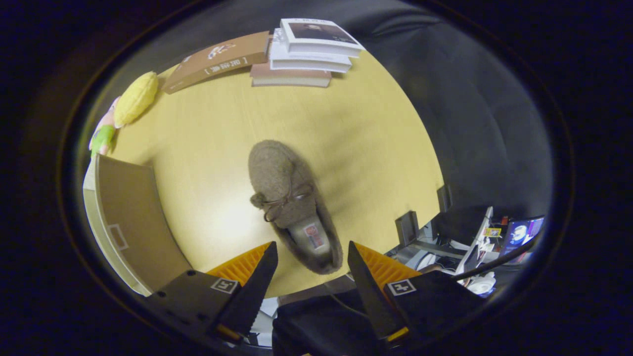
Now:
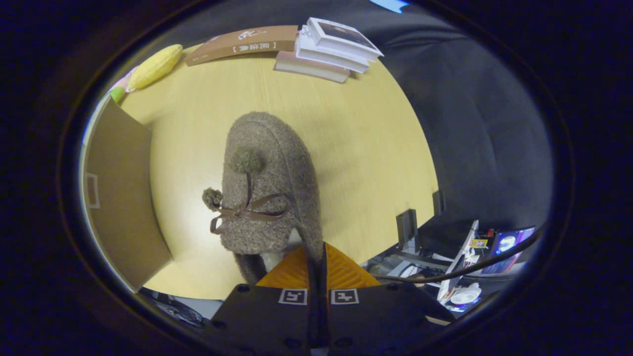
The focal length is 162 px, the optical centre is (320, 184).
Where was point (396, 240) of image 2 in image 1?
[397, 242]
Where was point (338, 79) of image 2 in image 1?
[320, 84]
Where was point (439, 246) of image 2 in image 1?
[456, 233]
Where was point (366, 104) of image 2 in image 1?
[356, 105]
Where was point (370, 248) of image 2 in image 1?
hidden
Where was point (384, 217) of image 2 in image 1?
[382, 223]
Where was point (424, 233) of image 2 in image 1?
[440, 220]
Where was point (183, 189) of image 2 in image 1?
[193, 215]
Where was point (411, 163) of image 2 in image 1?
[410, 162]
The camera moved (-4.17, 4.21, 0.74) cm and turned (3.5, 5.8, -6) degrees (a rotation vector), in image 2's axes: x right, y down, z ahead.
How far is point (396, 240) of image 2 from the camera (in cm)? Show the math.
Match in image 1: (397, 242)
Lens distortion: too large to triangulate
Depth by eye ≈ 32.1 cm
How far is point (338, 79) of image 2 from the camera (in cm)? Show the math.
Match in image 1: (320, 84)
Lens distortion: too large to triangulate
Depth by eye ≈ 29.6 cm
